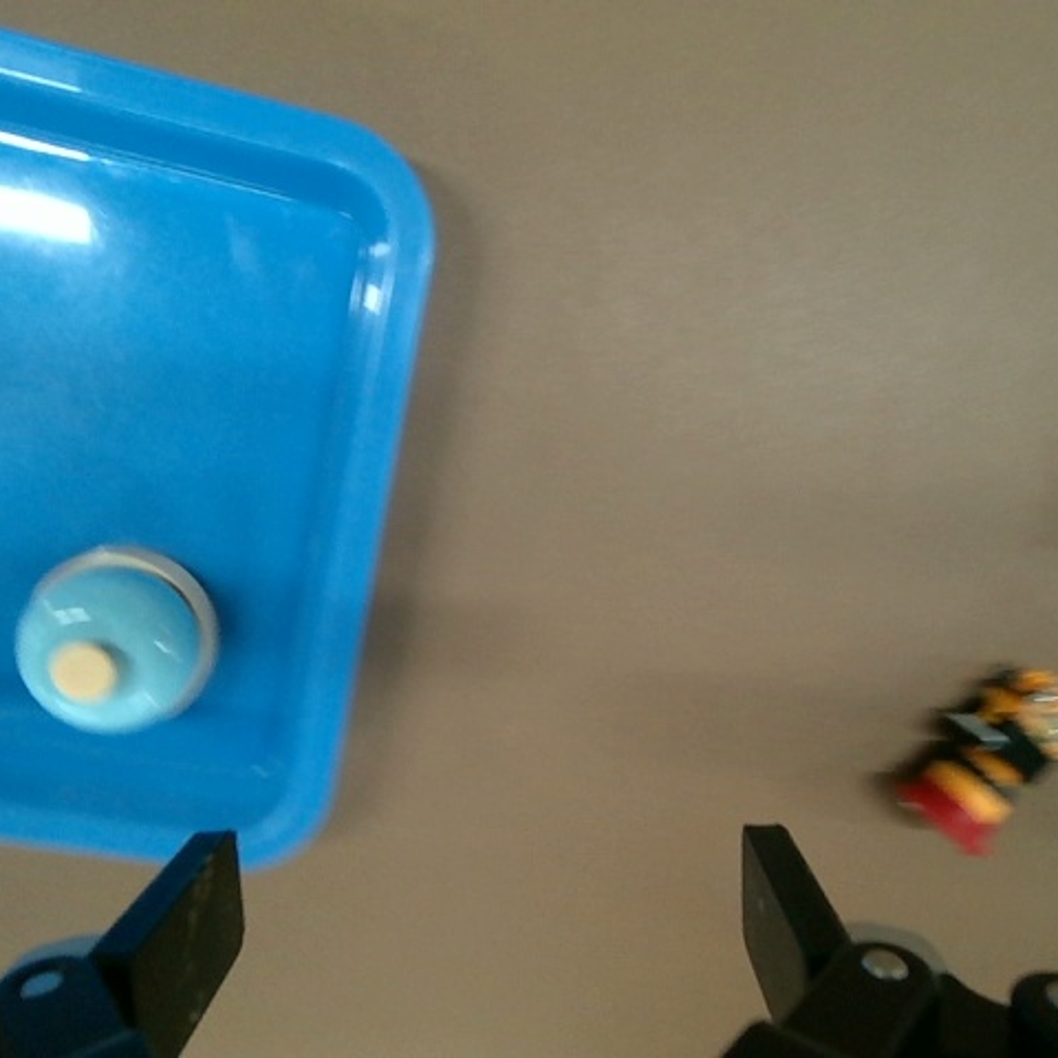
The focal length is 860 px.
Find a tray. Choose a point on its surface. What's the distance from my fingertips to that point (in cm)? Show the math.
Where the fingertips would meet: at (491, 843), depth ≈ 16.4 cm
Tray: at (133, 287), depth ≈ 29.3 cm
Ahead = object depth - fingertip depth = 29.3 - 16.4 = 12.9 cm
Right of the fingertips ≈ -13.2 cm
Down from the fingertips ≈ -14.4 cm
Total distance = sqrt(ahead^2 + right^2 + down^2) = sqrt(12.9^2 + (-13.2)^2 + (-14.4)^2) = 23.4 cm
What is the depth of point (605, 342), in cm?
31.5
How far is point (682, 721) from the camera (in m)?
0.351
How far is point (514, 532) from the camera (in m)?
0.327
